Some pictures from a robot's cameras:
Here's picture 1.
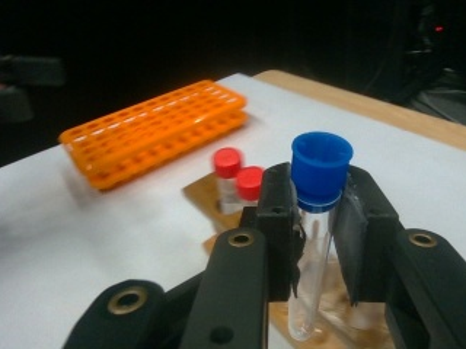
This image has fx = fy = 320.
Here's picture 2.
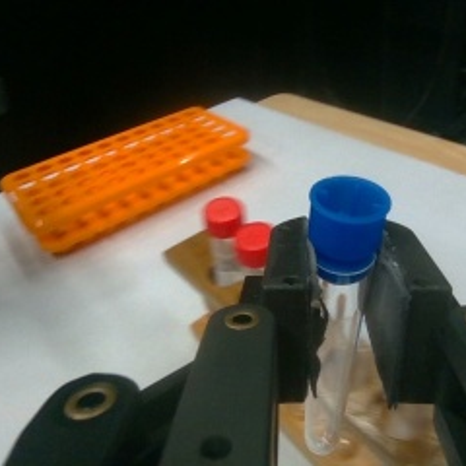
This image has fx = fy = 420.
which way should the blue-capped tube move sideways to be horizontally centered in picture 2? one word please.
left
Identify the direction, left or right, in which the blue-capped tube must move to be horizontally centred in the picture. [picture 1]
left
